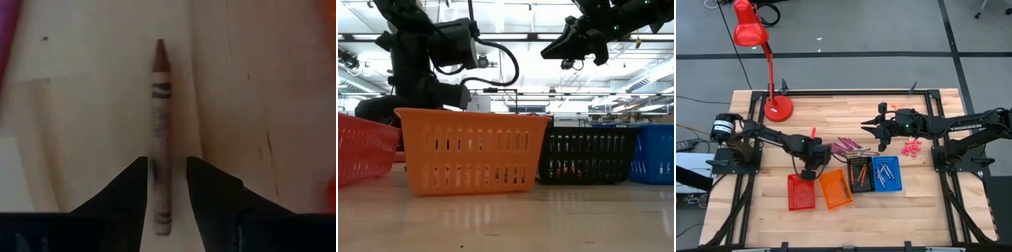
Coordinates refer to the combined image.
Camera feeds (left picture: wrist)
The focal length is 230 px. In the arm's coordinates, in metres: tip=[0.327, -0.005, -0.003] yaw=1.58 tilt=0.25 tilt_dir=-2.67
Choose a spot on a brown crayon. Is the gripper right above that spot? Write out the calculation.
Brown crayon: at (160, 105)
Going straight down, the gripper lands at: (172, 167)
Error right in the picture ≈ -0.006 m
Error up in the picture ≈ 0.030 m
Picture right, in the arm's axes = (cos(yaw), sin(yaw)) = (cos(1.58), sin(1.58)) = (-0.009, 1.000)
Picture up, in the arm's axes = (-sin(yaw), cos(yaw)) = (-1.000, -0.009)
Move = error right × picture right + error up × picture up = -0.006 × (-0.009, 1.000) + 0.030 × (-1.000, -0.009) = (-0.030, -0.006) m
Goal = tip + move = (0.327, -0.005) + (-0.030, -0.006) = (0.297, -0.011) m
Distance to move = √((-0.030)² + (-0.006)²) = 0.031 m
Lined up (within 0.02 m)? 0.031 ≥ 0.02, so no
